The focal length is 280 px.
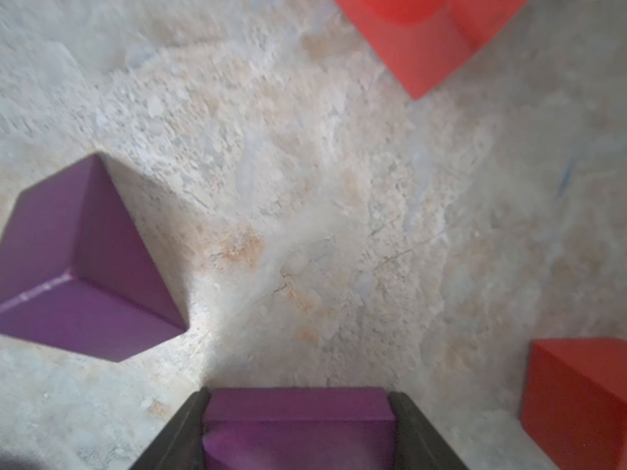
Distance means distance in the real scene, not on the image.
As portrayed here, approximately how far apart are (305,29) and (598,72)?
0.271 feet

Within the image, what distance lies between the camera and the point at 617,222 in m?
0.09

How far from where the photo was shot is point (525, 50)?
0.266 ft

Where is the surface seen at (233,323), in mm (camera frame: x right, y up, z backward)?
(-27, -28, -90)

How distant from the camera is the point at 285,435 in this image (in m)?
0.08

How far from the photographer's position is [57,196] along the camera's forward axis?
0.240 feet

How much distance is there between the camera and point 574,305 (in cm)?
9.3

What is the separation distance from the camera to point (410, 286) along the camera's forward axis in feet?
0.30

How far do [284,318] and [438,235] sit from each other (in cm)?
5.5

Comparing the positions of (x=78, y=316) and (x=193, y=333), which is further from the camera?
(x=193, y=333)

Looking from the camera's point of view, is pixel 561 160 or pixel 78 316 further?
pixel 561 160

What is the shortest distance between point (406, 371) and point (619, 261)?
0.240ft

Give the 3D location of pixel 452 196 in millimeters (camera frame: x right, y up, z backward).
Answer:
(42, 11, -86)

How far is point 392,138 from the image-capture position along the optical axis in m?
0.08

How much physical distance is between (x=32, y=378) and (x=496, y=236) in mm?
161

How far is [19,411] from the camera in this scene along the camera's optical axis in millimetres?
92

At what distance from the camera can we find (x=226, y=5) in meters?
0.08

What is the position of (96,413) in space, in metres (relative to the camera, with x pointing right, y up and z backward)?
(-0.078, -0.060, -0.093)

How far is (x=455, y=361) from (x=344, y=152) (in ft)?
0.24

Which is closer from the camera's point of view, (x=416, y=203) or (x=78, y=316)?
(x=78, y=316)

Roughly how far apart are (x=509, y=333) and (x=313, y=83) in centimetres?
9.7
